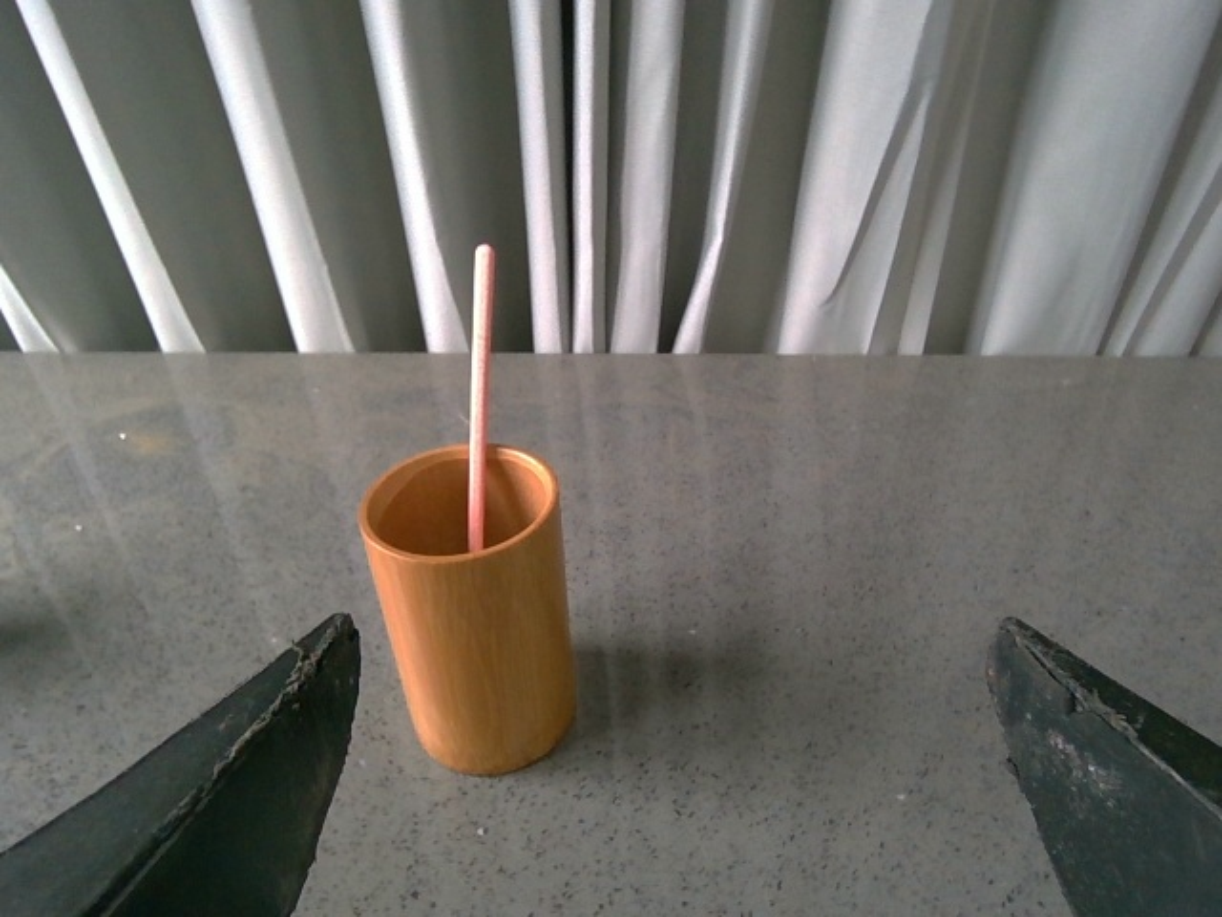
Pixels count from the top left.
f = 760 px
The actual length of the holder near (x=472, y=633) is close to 15 centimeters.
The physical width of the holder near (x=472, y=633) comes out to 7 centimeters.
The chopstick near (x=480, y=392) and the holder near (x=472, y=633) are 10 centimeters apart.
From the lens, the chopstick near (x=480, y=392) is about 33 centimeters away.
